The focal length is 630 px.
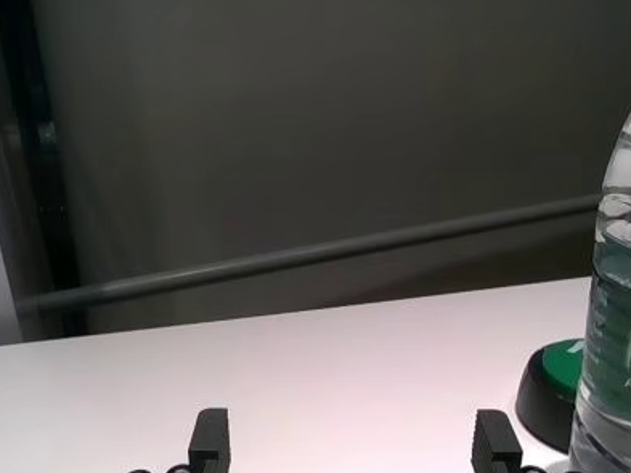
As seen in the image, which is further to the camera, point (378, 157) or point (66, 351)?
point (378, 157)

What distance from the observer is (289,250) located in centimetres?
82.9

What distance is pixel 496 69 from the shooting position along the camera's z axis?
3.295 feet

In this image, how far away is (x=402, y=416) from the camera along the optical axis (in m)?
0.355

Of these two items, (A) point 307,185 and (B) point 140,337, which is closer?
(B) point 140,337

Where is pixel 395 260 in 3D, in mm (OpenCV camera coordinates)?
(137, 42, 1070)

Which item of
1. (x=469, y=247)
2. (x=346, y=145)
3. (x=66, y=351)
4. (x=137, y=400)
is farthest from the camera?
(x=469, y=247)

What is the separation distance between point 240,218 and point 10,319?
1.492 feet

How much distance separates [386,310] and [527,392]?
16.8 cm

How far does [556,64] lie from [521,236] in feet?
0.975

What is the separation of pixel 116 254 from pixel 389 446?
679 mm

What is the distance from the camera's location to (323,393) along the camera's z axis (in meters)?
0.383

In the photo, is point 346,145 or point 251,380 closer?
point 251,380

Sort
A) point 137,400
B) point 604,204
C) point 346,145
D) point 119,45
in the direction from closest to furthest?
point 604,204 < point 137,400 < point 119,45 < point 346,145

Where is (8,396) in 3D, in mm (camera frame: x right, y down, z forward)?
(-199, 104, 404)

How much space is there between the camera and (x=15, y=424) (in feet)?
1.223

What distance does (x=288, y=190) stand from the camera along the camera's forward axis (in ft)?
3.155

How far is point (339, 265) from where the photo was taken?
103.7 cm

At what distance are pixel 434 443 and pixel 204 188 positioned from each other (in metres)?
0.658

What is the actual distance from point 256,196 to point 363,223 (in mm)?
185

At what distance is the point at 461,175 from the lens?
1047 mm

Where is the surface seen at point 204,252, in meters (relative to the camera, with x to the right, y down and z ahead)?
(-0.167, 0.025, 0.954)

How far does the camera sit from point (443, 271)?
1.107 meters
